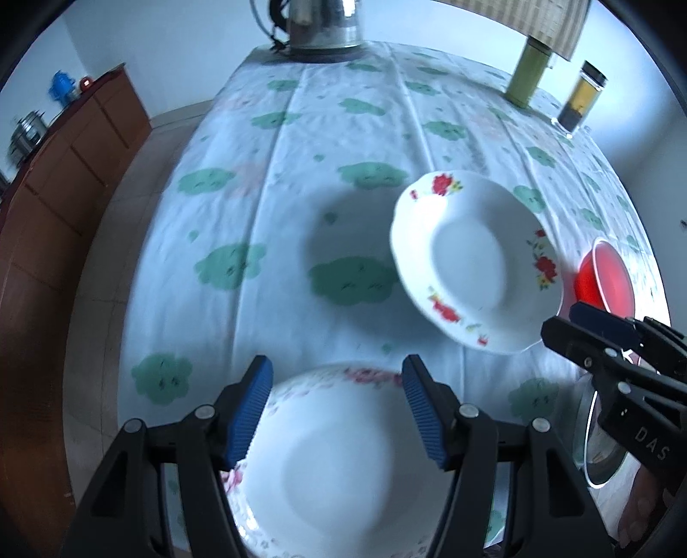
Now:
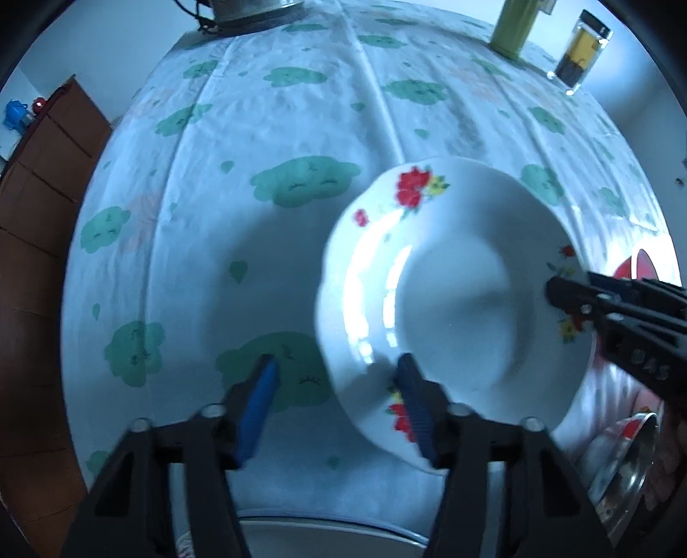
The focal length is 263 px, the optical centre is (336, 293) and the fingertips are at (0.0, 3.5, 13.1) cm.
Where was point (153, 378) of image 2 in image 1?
[249, 282]
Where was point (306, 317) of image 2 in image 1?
[377, 248]
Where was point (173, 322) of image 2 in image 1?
[276, 245]
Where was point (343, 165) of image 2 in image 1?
[397, 170]
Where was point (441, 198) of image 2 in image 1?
[458, 193]
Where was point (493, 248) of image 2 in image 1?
[490, 229]
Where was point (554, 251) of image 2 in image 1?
[531, 233]
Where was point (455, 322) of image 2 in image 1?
[466, 265]
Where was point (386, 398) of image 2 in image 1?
[428, 293]
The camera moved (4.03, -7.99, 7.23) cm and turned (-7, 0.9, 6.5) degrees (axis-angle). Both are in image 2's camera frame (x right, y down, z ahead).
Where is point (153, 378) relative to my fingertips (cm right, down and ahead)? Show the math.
In image 1: (249, 282)
Lens distortion: too large to triangulate
Depth ≈ 13.2 cm
Right of the camera ≈ -11.7 cm
Down from the camera ≈ 5.5 cm
Offset = (right, down, depth) - fingertips = (-11.7, 5.5, 13.2) - (0.0, 3.5, 13.1) = (-11.7, 2.0, 0.1) cm
Would closing now pinch that exact spot? no
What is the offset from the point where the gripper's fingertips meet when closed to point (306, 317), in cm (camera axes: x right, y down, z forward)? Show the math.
In image 1: (377, 248)
Lens distortion: small
With the camera's turn undone = (377, 248) rotated by (7, -0.9, -6.5) degrees = (367, 210)
Disparity in y = 210 - 317 = -107 px
Pixels from centre = 210 - 293 = -83 px
Depth = (focal length · move down - pixels from centre · move ahead) / disparity = (263 · (-7.99) - (-83) · 7.23) / (-107) = (-2101.37 - (-600.09)) / (-107) = -1501.28 / (-107) = 14.0 cm
Right of the camera = (x - centre x) · depth / focal length = (306 - 336) · 14.0 / 263 = -1.6 cm
Down from the camera = (y - centre y) · depth / focal length = (317 - 293) · 14.0 / 263 = 1.3 cm
Offset = (right, down, depth) - fingertips = (-1.6, 1.3, 14.0) - (0.0, 3.5, 13.1) = (-1.6, -2.2, 0.9) cm
Would closing now pinch that exact spot? no
